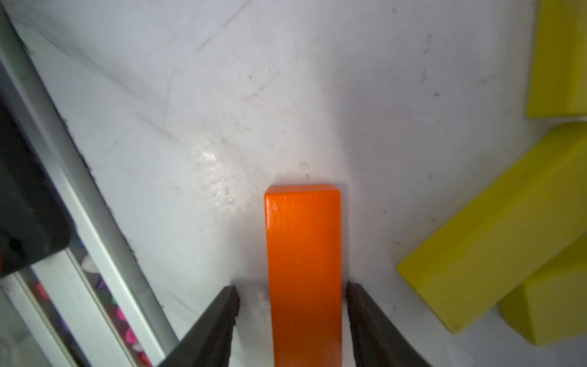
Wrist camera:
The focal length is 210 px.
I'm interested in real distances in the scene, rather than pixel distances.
The segment joining the point at [500, 180] and the point at [355, 58] has a length of 79 millimeters.
The point at [355, 58] has a depth from the camera of 84 millimeters.
The point at [158, 105] lies at roughly 87 millimeters from the camera.
The camera is separated from the point at [209, 259] by 97 millimeters.
The camera is separated from the point at [500, 180] by 88 millimeters.
